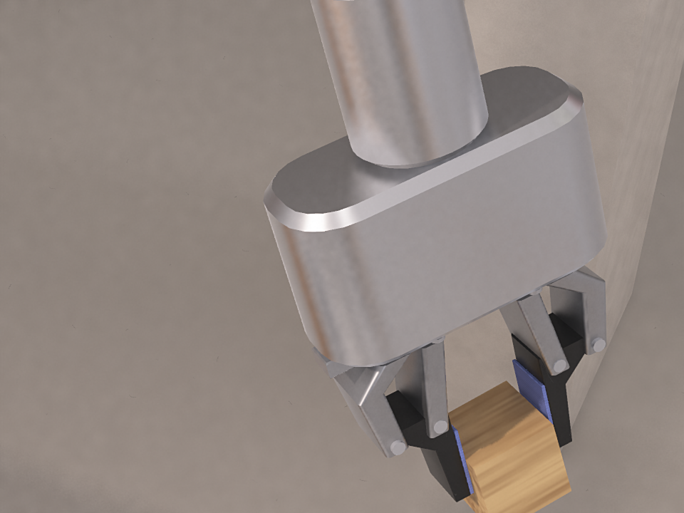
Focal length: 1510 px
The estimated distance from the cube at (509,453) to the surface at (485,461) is 0.3 in.
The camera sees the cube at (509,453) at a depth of 19.0 in.
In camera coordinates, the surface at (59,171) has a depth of 84.9 in.
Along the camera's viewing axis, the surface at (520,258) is 17.4 in out.
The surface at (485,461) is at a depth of 19.0 in.
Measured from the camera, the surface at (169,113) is 89.5 in away.
